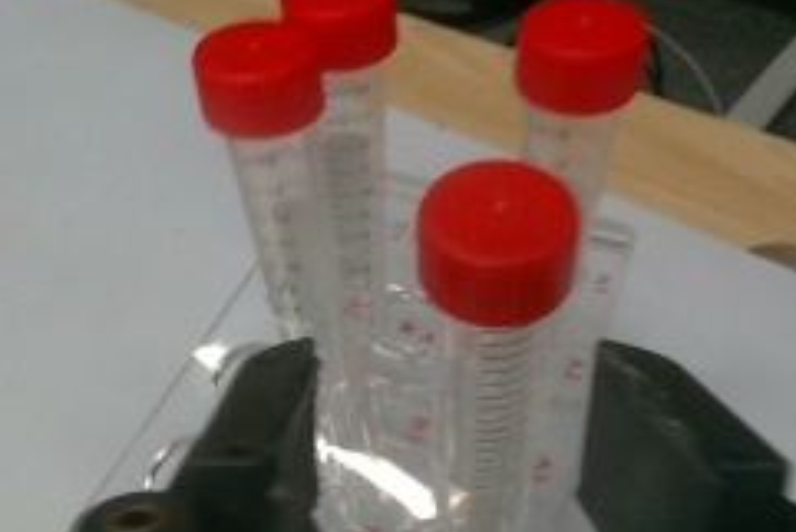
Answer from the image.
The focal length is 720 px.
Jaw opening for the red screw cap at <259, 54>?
19 mm.
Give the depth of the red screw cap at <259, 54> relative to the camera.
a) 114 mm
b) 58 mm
a) 114 mm
